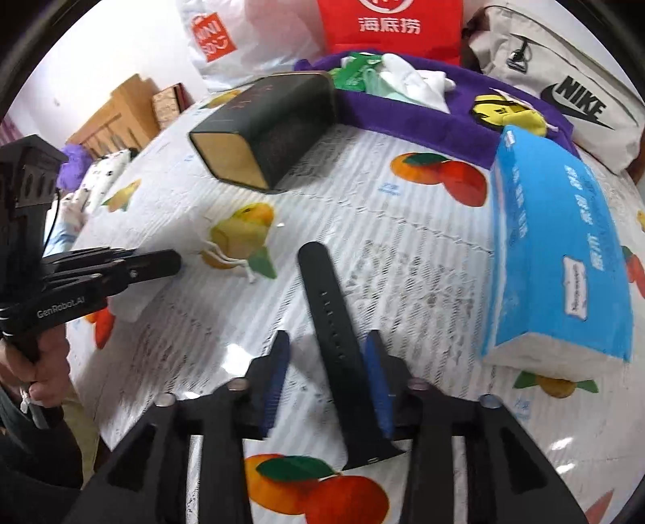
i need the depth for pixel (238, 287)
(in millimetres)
Approx. 153 mm
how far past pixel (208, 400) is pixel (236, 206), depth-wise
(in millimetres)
Approx. 125 mm
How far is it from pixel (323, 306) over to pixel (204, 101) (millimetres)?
Approx. 482 mm
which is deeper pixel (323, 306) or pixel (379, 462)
Pixel (323, 306)
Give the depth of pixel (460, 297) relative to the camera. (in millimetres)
Approx. 130 mm
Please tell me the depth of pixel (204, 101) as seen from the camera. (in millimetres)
Approx. 355 mm
